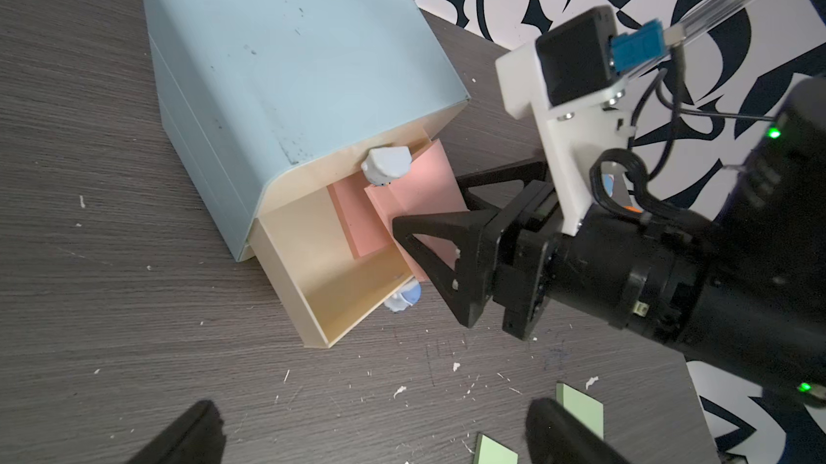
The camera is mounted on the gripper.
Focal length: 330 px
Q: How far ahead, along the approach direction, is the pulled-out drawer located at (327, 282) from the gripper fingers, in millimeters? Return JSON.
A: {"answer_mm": 151}
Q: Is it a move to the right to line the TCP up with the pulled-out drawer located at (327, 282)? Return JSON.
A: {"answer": false}
